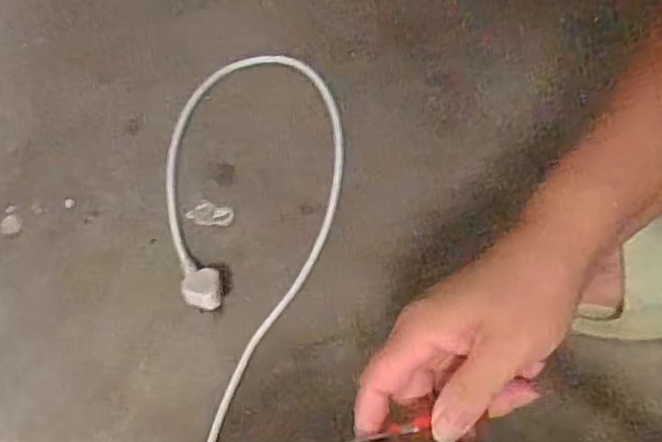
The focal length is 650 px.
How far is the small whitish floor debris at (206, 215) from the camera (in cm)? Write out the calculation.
Edge pixels: (185, 213), (233, 220)
True size ≈ 4.2 cm
Size in pixels = √((233 - 185)² + (220 - 213)²) = 49 px
Depth = focal length × true size / size in pixels = 650 × 4.2 / 49 = 55.7 cm
